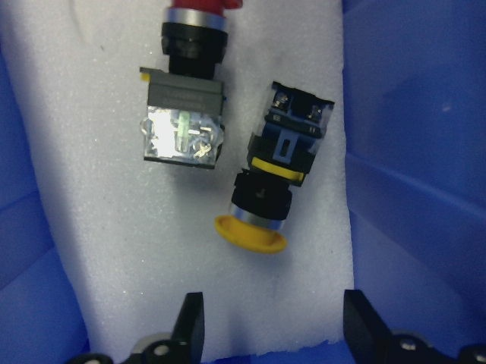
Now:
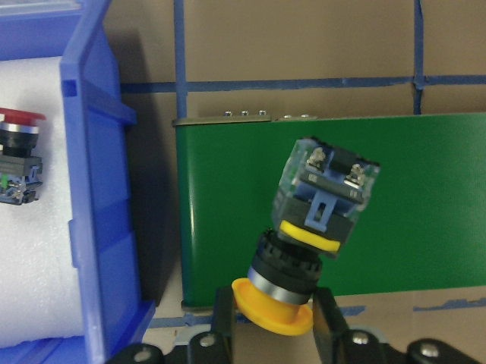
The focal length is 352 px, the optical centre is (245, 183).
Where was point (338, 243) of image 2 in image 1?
moved
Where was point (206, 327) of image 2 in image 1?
on the gripper
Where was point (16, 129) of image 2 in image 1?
[200, 21]
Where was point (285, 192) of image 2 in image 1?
moved
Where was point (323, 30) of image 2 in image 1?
out of view
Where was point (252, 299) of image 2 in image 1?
moved
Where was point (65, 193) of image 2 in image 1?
hidden
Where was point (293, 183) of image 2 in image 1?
moved
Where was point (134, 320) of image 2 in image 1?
hidden
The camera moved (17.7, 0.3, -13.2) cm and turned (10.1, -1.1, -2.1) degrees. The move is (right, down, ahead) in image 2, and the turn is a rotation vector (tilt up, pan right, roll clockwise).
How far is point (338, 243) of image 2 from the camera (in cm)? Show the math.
In image 1: it moved, so can't triangulate
Estimated depth ≈ 14.9 cm
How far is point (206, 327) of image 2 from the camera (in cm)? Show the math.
In image 1: it moves with the camera, so can't triangulate
Estimated depth ≈ 13.1 cm
